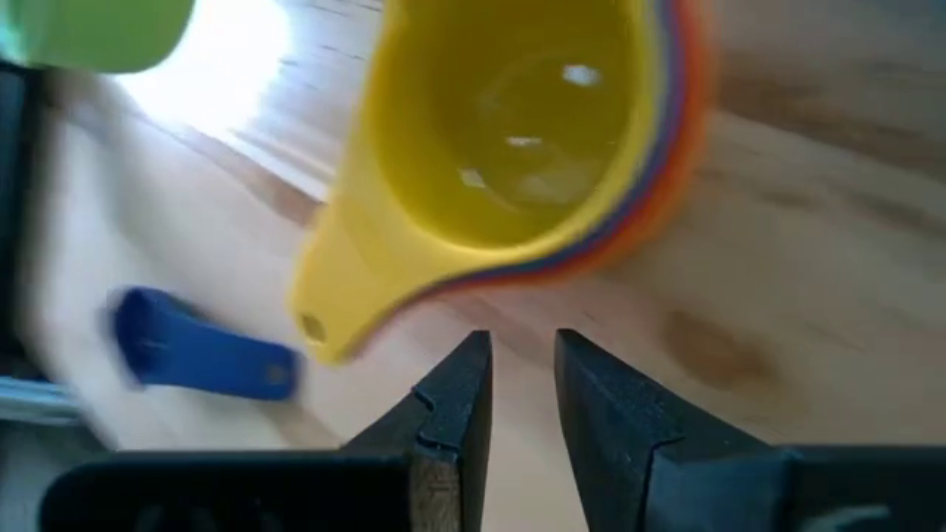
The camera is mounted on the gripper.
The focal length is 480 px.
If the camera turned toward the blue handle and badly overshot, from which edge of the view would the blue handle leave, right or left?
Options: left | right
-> right
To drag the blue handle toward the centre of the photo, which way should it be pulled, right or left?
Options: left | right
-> right
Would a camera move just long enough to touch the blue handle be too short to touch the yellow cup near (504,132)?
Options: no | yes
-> no
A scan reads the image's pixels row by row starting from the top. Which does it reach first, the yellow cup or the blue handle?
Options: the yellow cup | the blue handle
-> the yellow cup
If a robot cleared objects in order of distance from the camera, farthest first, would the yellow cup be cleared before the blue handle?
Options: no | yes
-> no
